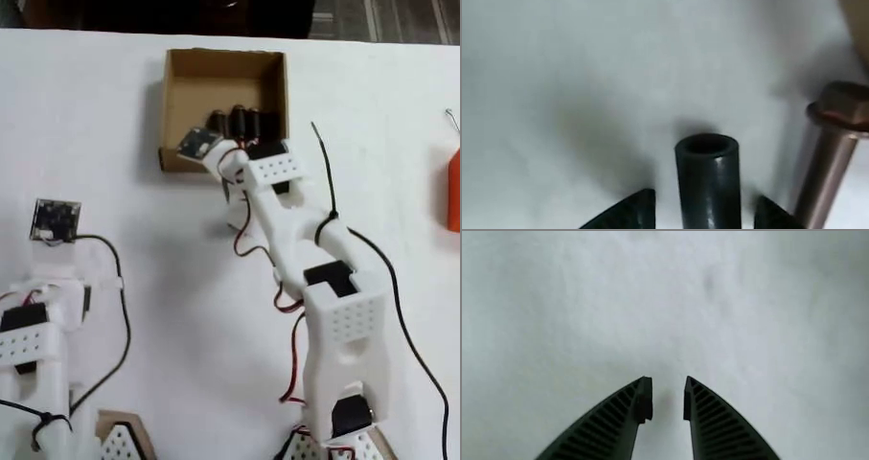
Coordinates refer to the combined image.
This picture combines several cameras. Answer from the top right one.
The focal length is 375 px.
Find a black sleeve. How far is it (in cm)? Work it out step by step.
Pixel: (710, 198)
Endpoints: (680, 199), (740, 195)
Size in the image = sqrt((740 - 680)^2 + (199 - 195)^2) = 60 px
True size ≈ 1.9 cm
Depth = focal length * true size / size in the image = 375 * 1.9 / 60 = 11.9 cm
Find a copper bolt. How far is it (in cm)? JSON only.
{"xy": [838, 150], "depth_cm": 10.8}
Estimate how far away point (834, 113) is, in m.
0.10
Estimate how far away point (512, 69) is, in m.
0.11
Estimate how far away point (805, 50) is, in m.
0.11
